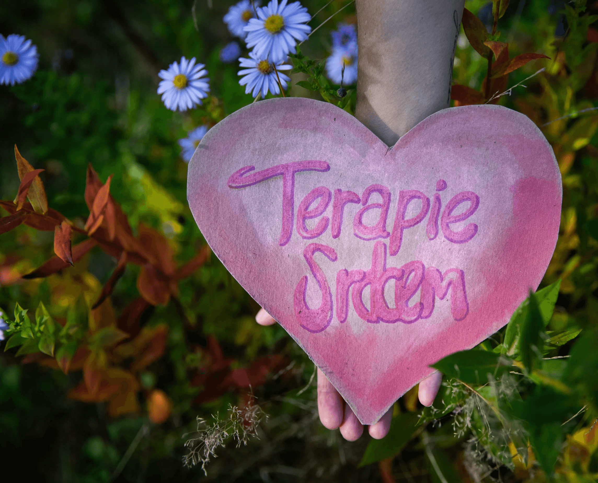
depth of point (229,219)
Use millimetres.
358
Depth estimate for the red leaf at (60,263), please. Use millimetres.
369
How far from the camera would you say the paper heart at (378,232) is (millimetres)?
354
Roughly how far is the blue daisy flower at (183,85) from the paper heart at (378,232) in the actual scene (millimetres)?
177
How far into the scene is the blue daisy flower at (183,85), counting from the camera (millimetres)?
403
